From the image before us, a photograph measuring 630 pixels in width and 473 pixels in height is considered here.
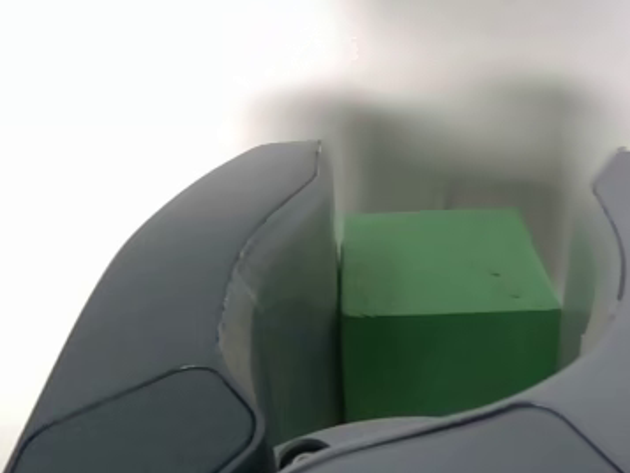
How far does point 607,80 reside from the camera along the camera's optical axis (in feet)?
0.596

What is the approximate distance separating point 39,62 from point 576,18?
14.4cm

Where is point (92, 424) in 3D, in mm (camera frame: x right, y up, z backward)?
(-23, -19, -72)

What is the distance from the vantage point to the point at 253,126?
19.3 centimetres

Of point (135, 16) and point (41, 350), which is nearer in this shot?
point (135, 16)

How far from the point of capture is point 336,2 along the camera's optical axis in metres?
0.176

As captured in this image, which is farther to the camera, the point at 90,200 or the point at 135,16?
the point at 90,200

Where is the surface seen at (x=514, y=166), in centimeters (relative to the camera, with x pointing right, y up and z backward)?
(5.7, 2.0, -19.4)

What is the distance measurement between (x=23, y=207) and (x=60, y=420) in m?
0.152

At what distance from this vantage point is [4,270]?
0.721ft

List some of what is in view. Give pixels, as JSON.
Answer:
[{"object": "green cube", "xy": [445, 309]}]

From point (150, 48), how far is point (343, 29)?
0.052 metres

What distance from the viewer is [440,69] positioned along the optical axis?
0.599 ft

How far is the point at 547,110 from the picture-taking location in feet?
0.610

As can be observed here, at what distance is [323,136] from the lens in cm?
19.3

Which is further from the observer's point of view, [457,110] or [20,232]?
[20,232]

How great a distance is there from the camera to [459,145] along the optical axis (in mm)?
192

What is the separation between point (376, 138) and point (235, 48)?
1.80 inches
